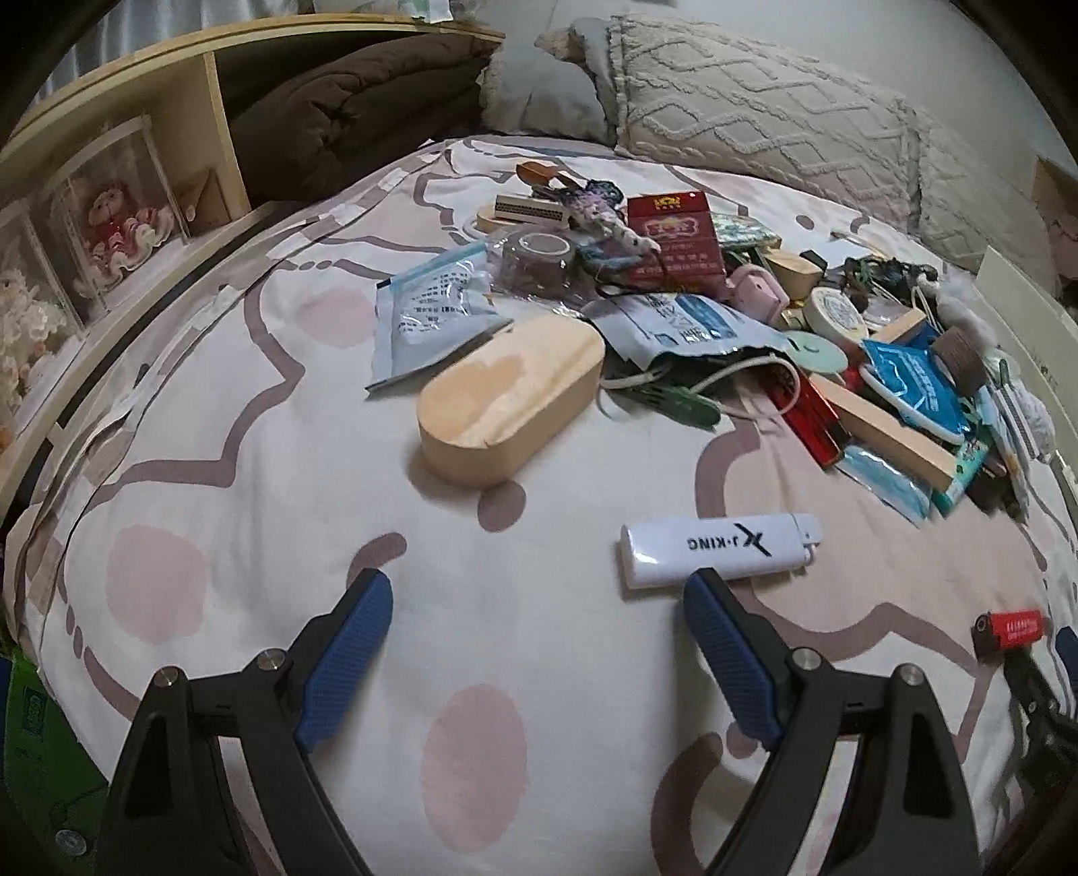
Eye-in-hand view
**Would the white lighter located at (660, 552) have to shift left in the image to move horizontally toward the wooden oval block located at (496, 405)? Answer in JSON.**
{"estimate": "yes"}

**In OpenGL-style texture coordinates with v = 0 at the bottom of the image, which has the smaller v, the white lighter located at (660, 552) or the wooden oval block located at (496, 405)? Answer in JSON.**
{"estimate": "the white lighter"}

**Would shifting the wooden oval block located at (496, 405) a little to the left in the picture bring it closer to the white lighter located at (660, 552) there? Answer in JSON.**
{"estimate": "no"}

